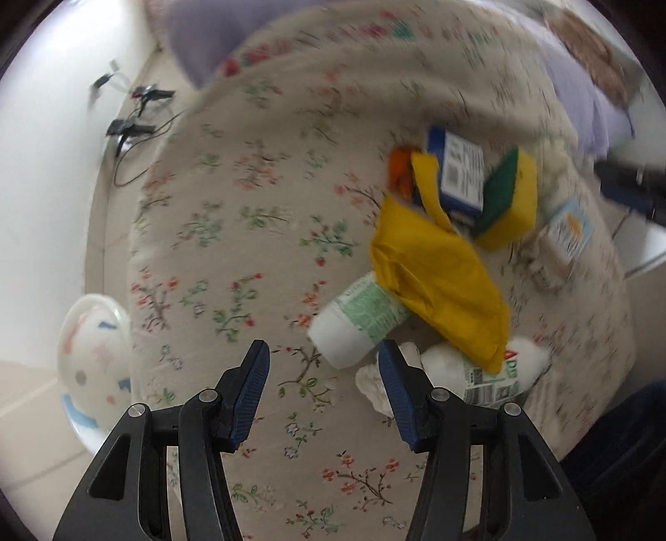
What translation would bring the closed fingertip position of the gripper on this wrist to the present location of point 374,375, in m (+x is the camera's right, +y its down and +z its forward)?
(0.027, 0.018, 0.002)

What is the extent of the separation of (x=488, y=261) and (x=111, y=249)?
87.9 cm

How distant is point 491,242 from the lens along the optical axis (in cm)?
16.1

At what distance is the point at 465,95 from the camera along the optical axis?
0.160 metres

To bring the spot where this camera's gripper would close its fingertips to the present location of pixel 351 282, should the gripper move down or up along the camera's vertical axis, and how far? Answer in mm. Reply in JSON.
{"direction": "up", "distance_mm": 34}

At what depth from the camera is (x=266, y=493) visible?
12.6 cm

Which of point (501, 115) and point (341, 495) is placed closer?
point (341, 495)

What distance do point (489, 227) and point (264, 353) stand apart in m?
0.162

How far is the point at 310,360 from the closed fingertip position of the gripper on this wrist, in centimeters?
3.0

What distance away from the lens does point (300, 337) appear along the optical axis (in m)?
0.159

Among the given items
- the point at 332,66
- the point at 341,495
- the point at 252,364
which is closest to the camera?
the point at 252,364

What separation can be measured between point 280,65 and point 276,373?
0.748ft

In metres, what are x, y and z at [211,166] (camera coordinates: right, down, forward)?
(-0.105, -0.105, 0.202)

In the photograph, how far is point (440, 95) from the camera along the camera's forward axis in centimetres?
16.3

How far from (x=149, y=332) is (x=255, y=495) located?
0.143 meters

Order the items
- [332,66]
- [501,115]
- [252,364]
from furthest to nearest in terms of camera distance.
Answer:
[501,115], [332,66], [252,364]

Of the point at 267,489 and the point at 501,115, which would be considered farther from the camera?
the point at 501,115

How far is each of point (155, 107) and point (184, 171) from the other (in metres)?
1.136

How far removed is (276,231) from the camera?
18.2 centimetres

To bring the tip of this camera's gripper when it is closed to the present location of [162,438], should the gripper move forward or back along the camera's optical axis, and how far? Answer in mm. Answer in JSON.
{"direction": "back", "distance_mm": 73}

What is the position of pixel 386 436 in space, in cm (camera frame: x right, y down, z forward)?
(3.9, 10.0, 13.8)

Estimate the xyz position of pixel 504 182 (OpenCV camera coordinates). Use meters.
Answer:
(0.123, -0.068, 0.135)

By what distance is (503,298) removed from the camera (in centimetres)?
16.3

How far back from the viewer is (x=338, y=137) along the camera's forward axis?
0.675 ft

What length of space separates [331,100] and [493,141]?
185 mm

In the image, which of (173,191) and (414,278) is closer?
(414,278)

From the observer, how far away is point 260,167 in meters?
0.201
